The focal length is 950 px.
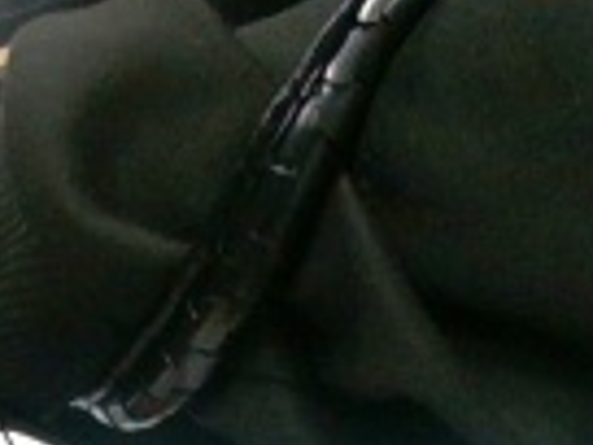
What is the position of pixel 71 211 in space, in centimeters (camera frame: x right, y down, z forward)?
(-3.8, -0.1, 16.3)

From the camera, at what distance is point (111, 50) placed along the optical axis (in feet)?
0.563

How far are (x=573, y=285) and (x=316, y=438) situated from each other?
5.5 cm

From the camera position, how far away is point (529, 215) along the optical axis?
0.159m

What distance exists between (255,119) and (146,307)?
3.9 centimetres

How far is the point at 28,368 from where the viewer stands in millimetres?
174

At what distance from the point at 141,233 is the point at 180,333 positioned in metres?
0.019

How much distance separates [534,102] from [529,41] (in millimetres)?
10

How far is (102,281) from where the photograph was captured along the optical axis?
0.547ft

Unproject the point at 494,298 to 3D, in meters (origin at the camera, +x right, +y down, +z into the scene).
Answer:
(0.035, 0.013, 0.162)

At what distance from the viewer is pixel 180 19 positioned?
182 millimetres

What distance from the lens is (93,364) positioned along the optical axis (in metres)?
0.174

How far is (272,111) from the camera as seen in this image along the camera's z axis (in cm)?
17.0

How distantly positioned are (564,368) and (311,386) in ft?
0.152

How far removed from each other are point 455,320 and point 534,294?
0.052 ft

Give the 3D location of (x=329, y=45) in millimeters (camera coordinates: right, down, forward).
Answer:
(6, -30, 169)

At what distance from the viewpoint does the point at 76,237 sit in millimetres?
164

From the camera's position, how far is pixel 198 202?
170 mm
